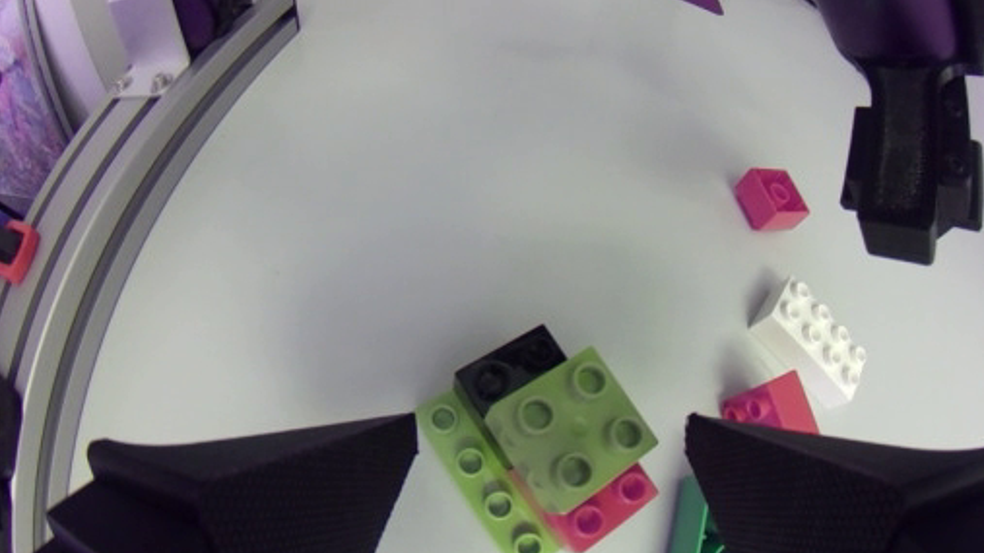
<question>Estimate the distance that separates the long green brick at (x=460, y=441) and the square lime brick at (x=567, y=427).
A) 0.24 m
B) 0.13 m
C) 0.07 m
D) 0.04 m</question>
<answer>D)</answer>
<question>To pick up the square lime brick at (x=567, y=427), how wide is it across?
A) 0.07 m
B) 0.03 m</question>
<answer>B)</answer>
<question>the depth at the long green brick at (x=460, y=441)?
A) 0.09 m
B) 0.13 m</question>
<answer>B)</answer>
